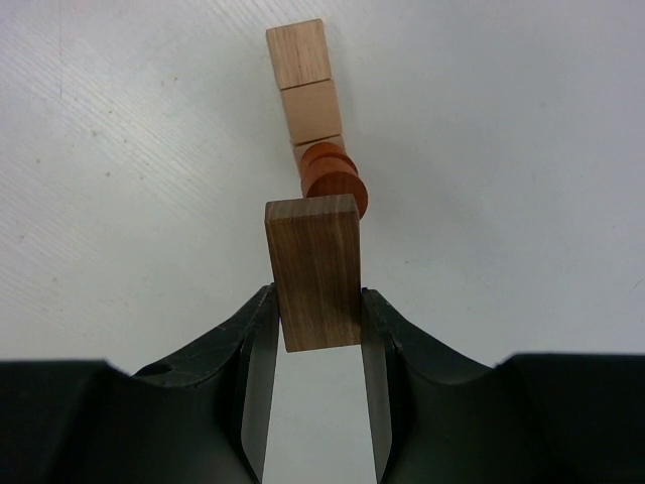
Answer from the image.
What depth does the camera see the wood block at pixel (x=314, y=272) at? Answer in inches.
about 5.3 in

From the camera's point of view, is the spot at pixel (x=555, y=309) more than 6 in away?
yes

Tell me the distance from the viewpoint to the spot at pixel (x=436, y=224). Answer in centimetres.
about 29.2 cm

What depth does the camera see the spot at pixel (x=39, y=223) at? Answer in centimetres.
about 25.5 cm

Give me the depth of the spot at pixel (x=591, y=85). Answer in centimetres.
about 26.2 cm

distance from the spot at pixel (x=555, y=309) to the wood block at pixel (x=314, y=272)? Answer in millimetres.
about 297 mm

